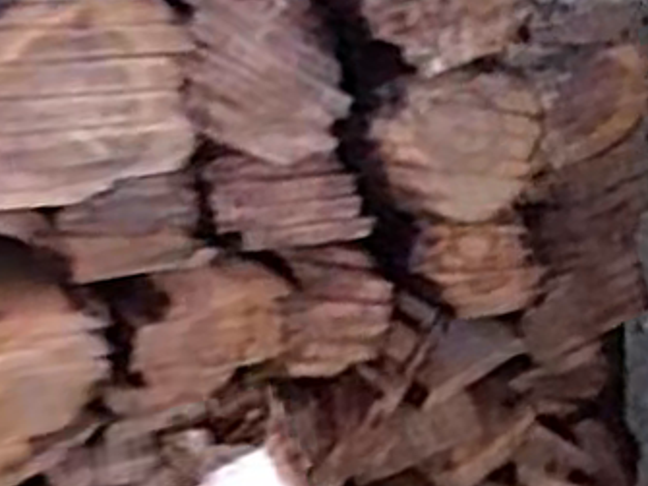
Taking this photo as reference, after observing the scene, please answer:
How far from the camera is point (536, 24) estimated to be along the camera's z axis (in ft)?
3.306

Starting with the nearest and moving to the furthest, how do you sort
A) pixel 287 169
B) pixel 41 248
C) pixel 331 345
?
pixel 41 248 → pixel 287 169 → pixel 331 345

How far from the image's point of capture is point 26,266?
89.7cm

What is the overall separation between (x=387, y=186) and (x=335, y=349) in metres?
0.168

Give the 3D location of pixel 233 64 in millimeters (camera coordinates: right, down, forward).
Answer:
(-62, -121, 897)

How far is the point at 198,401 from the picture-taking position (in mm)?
1016

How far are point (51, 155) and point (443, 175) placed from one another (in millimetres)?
331

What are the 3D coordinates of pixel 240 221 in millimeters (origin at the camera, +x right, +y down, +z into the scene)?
(-61, -16, 973)

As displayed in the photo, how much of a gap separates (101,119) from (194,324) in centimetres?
20.4

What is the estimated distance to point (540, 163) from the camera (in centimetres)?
106.6

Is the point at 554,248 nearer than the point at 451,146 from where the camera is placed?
No

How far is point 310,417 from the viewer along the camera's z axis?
103.5 centimetres

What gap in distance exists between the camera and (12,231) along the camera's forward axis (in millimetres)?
872

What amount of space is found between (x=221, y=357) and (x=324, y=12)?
10.26 inches

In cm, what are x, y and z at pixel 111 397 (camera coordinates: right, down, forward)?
(-14.9, 10.9, 94.4)

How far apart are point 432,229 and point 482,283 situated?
6.4 centimetres

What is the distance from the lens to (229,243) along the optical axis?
97.6 cm

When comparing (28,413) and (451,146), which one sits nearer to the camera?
(28,413)

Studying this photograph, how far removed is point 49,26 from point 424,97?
1.005ft

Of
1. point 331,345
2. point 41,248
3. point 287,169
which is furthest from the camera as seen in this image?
point 331,345

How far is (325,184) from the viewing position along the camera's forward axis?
100.4cm

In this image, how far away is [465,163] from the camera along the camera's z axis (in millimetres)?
1014

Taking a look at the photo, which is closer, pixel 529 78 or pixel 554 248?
pixel 529 78
